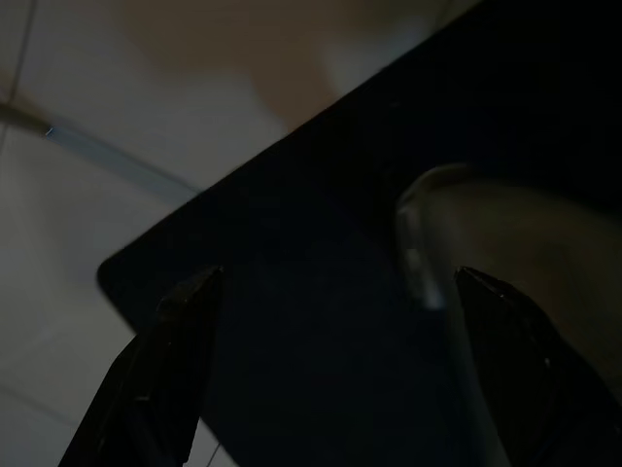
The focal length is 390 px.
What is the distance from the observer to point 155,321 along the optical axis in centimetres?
7.9

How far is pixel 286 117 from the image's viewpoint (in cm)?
31.2

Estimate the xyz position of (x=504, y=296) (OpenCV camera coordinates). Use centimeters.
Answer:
(4.3, 1.4, 8.5)

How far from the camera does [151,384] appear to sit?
0.066 metres

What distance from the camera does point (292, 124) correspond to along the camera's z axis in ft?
1.020

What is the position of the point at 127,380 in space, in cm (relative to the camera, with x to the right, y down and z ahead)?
(-3.2, 2.5, 6.6)

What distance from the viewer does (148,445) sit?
67mm

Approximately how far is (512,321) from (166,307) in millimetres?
72

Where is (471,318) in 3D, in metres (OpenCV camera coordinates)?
(0.041, 0.022, 0.099)

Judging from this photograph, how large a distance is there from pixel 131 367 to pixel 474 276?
8.1cm

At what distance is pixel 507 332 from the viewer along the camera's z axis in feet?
0.267

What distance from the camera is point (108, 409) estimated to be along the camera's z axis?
0.204 feet

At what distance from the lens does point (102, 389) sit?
6.6 cm

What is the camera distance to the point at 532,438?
0.238 feet
